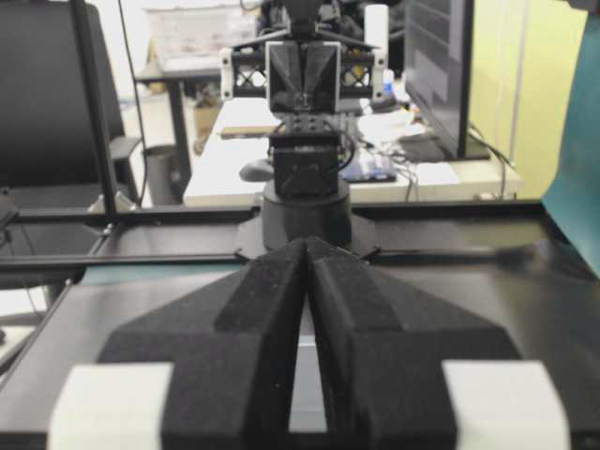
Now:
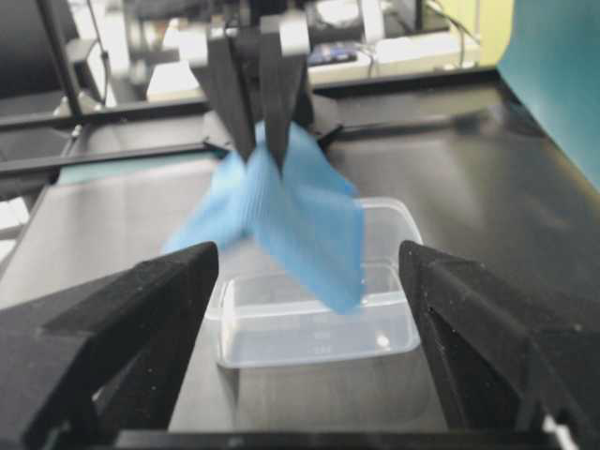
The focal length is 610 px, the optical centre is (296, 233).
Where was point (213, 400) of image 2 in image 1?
out of view
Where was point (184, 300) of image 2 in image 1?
on the gripper
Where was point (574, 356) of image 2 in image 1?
on the gripper
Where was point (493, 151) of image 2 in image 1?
[539, 290]
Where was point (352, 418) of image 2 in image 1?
out of view
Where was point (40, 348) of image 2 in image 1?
on the gripper
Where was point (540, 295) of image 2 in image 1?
on the gripper
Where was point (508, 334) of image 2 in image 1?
on the gripper
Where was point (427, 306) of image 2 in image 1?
on the gripper
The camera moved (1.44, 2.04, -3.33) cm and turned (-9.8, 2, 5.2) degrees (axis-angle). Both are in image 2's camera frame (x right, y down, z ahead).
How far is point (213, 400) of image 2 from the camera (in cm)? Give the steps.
Match in image 1: out of view, so can't triangulate
Depth ≈ 45.3 cm
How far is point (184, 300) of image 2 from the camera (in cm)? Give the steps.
Match in image 1: it moves with the camera, so can't triangulate
Depth ≈ 12.9 cm
